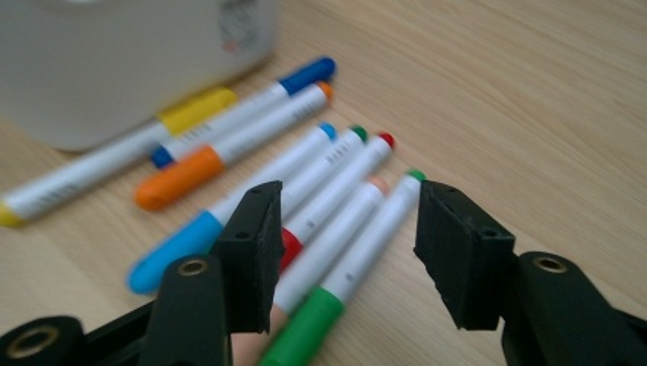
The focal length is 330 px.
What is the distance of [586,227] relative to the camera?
199 millimetres

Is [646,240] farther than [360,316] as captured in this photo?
Yes

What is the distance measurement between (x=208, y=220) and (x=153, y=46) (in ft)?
0.290

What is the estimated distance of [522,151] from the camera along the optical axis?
22.4 centimetres

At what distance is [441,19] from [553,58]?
0.099 metres

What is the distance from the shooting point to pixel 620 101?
10.20 inches

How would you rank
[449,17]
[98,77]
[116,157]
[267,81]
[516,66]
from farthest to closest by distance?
[449,17] > [516,66] > [267,81] > [116,157] > [98,77]

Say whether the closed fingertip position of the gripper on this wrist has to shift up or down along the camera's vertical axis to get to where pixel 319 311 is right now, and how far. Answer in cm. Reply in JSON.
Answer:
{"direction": "down", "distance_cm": 5.0}

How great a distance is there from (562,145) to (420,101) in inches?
4.05

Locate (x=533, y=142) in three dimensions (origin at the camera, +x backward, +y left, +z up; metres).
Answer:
(-0.229, -0.146, 0.028)

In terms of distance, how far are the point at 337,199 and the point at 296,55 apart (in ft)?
0.432

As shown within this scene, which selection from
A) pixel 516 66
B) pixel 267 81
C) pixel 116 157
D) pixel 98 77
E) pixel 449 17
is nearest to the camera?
pixel 98 77

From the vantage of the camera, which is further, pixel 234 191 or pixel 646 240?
pixel 646 240

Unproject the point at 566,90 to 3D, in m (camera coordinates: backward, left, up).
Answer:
(-0.260, -0.193, 0.073)

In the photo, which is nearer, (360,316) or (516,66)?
(360,316)

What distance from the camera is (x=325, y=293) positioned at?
150 millimetres

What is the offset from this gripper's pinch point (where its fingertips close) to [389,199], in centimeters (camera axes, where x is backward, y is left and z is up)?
(-6.7, -2.7, -0.2)

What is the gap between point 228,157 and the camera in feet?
0.611

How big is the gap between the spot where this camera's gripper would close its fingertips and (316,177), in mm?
70

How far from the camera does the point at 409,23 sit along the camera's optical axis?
284mm

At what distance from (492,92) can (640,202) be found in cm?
11.7

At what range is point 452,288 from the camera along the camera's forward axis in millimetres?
79

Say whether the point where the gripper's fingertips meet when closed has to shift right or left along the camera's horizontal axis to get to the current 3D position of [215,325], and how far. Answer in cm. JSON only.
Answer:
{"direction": "left", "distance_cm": 2.6}

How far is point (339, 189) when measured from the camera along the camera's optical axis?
177 mm

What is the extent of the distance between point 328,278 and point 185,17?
0.144m

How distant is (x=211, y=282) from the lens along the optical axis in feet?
0.206

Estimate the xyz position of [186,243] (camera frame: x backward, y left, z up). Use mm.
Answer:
(-155, 64, -28)
